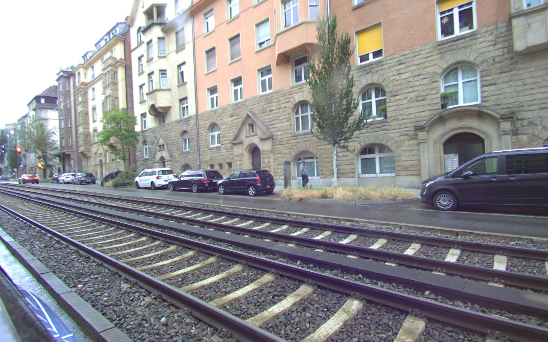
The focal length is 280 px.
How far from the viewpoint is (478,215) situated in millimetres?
8541

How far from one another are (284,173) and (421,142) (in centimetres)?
730

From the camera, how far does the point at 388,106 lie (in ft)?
49.4

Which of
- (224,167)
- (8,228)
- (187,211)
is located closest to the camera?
(8,228)

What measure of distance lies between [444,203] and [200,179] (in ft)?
44.6

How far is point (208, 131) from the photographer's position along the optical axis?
2541 cm

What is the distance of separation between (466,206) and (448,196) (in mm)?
629

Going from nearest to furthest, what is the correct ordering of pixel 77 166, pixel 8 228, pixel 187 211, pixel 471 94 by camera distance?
1. pixel 8 228
2. pixel 187 211
3. pixel 471 94
4. pixel 77 166

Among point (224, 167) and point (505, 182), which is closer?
point (505, 182)

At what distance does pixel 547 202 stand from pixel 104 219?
12.8 metres

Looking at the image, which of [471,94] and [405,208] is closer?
[405,208]

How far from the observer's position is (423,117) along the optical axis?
14.0 meters

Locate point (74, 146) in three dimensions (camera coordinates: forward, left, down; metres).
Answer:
(50.44, 34.57, -4.07)

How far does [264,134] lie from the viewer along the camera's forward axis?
2081 centimetres

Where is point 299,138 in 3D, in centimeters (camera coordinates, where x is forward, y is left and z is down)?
(1887, -197, -201)

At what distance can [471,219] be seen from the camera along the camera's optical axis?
882cm

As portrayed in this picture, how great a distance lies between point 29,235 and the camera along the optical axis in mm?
7023

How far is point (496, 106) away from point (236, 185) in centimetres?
1281

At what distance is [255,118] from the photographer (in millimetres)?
21206

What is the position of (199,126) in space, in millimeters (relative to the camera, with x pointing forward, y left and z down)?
(26080, 6434, -3907)

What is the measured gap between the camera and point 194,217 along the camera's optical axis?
9889 millimetres

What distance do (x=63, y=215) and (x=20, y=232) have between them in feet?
11.3
